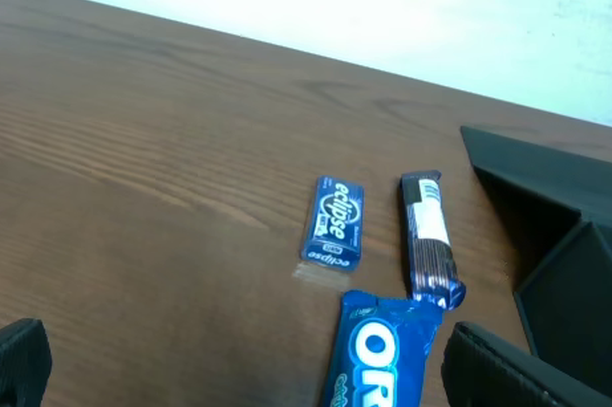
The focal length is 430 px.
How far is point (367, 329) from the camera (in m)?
0.235
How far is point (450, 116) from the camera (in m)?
0.513
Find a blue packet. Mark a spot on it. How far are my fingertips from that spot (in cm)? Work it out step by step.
Where the fingertips would meet: at (239, 344), depth ≈ 9.5 cm
Blue packet: at (389, 325), depth ≈ 23.4 cm
Ahead = object depth - fingertip depth = 23.4 - 9.5 = 13.9 cm
Right of the fingertips ≈ 8.0 cm
Down from the fingertips ≈ 3.9 cm
Straight-line distance = √(ahead² + right² + down²) = √(13.9² + 8.0² + 3.9²) = 16.5 cm
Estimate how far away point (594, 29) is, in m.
0.539
